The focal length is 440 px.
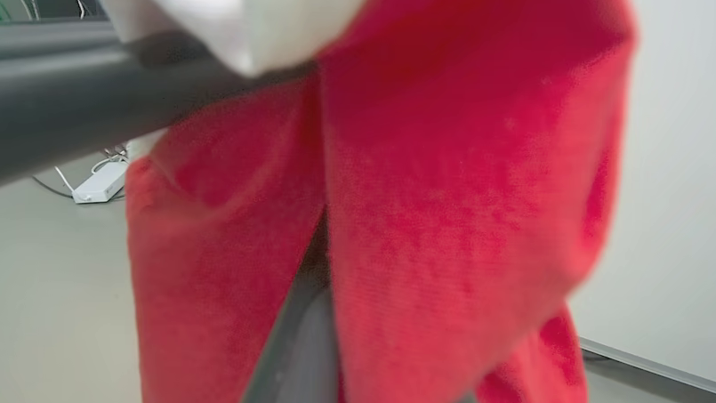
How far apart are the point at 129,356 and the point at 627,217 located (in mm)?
765

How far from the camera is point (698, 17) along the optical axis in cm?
41.4

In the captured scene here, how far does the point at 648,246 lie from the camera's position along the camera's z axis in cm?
54.3

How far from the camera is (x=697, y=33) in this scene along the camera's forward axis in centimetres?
42.0

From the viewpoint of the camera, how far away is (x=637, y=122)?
0.49 m

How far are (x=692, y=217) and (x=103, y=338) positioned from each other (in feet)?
2.92

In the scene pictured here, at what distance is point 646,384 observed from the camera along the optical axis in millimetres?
675

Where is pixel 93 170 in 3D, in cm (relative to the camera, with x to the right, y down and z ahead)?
(-76.1, -9.1, 124.7)

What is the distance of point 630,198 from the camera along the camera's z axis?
0.53m

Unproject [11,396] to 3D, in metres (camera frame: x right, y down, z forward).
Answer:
(-0.517, 0.291, 0.649)

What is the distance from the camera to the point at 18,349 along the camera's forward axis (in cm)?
72.7

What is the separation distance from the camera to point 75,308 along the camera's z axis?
0.81 metres

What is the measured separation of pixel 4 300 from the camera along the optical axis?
2.705 ft

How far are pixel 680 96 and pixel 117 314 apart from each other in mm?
911

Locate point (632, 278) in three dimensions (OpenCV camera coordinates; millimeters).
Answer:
(364, 101, 572)
